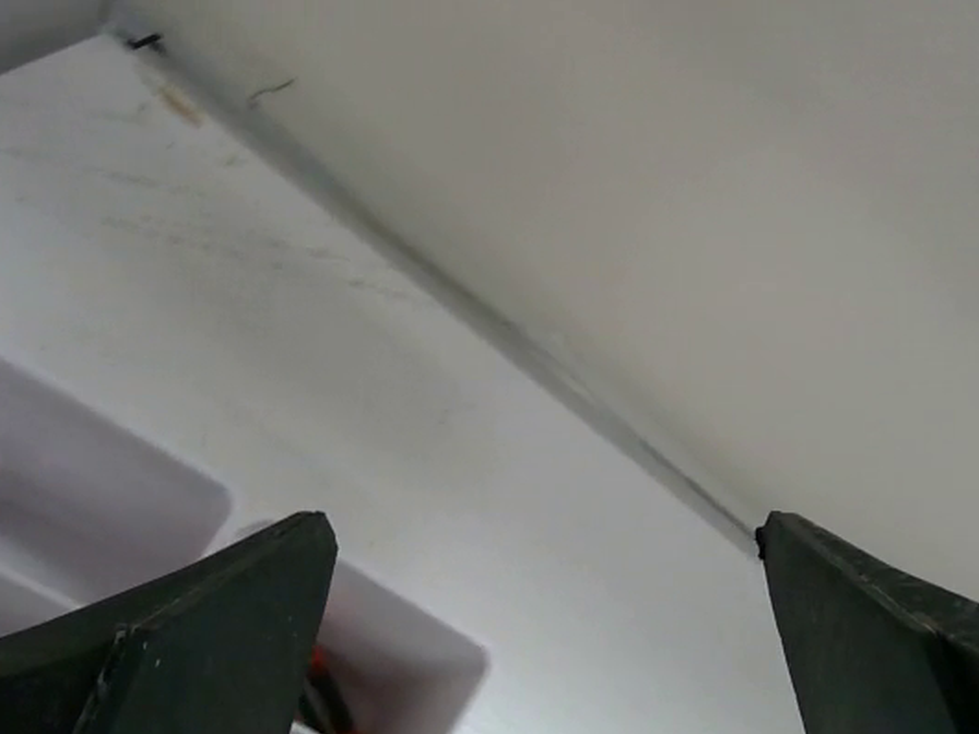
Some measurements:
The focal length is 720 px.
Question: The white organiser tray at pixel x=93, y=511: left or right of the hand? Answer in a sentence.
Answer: Aligning the TCP with the white organiser tray at pixel x=93, y=511 requires a shift to the left.

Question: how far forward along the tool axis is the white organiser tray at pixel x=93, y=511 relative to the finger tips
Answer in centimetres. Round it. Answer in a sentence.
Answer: For the fingertips to be even with the white organiser tray at pixel x=93, y=511, the arm must advance 7 centimetres.

